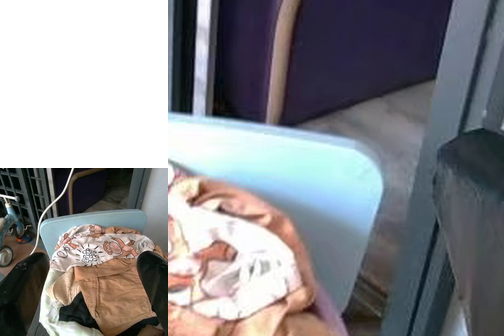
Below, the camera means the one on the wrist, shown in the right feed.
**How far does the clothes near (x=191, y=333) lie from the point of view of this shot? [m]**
I'd say 0.401 m.

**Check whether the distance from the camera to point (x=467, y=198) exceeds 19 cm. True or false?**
false

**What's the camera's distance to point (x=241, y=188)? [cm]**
58.5 cm.

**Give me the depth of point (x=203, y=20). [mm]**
It's roughly 1381 mm from the lens.

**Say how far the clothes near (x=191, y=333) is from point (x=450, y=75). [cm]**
Roughly 56.1 cm.

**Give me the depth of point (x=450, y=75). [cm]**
Looks like 86.3 cm.

